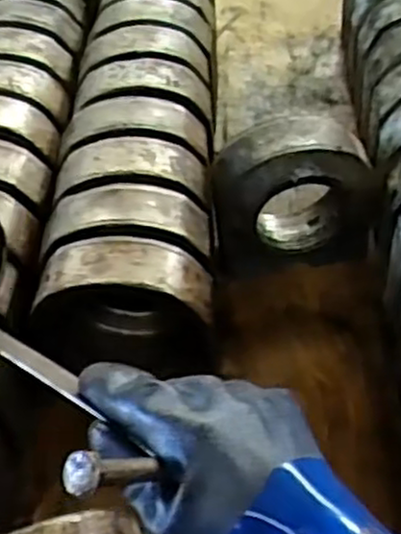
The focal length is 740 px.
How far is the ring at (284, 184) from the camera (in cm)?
110.0
